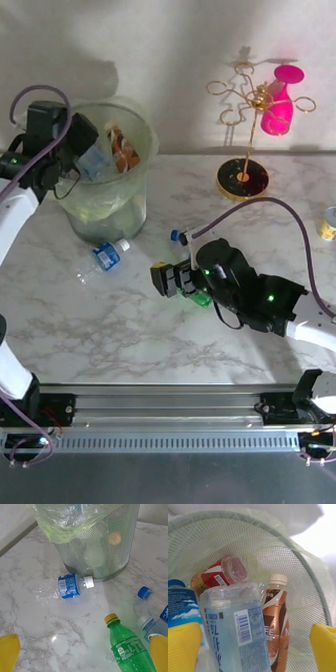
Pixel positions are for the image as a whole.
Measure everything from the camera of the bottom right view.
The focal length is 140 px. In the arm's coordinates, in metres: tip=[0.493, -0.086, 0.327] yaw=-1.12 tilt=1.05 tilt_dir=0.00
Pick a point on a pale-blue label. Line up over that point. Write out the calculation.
Pale-blue label: pixel (235, 633)
Spot straight below the gripper: (228, 632)
Gap right in the picture ≈ 0.007 m
Gap up in the picture ≈ 0.000 m
Picture right, in the arm's axes = (cos(yaw), sin(yaw)) = (cos(-1.12), sin(-1.12)) = (0.436, -0.900)
Picture up, in the arm's axes = (-sin(yaw), cos(yaw)) = (0.900, 0.436)
Move = gap right × picture right + gap up × picture up = 0.007 × (0.436, -0.900) + 0.000 × (0.900, 0.436) = (0.003, -0.006) m
New position = tip + move = (0.493, -0.086) + (0.003, -0.006) = (0.496, -0.092) m
Distance to move = √(0.003² + (-0.006)²) = 0.007 m
Lined up to begin with (within 0.02 m)? 0.007 < 0.02, so yes
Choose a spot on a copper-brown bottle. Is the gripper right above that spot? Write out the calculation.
Copper-brown bottle: pixel (277, 609)
Spot straight below the gripper: (228, 632)
Gap right in the picture ≈ 0.101 m
Gap up in the picture ≈ 0.042 m
Picture right, in the arm's axes = (cos(yaw), sin(yaw)) = (cos(-1.12), sin(-1.12)) = (0.436, -0.900)
Picture up, in the arm's axes = (-sin(yaw), cos(yaw)) = (0.900, 0.436)
Move = gap right × picture right + gap up × picture up = 0.101 × (0.436, -0.900) + 0.042 × (0.900, 0.436) = (0.082, -0.073) m
New position = tip + move = (0.493, -0.086) + (0.082, -0.073) = (0.575, -0.159) m
Distance to move = √(0.082² + (-0.073)²) = 0.110 m
Lined up (within 0.02 m)? 0.110 ≥ 0.02, so no
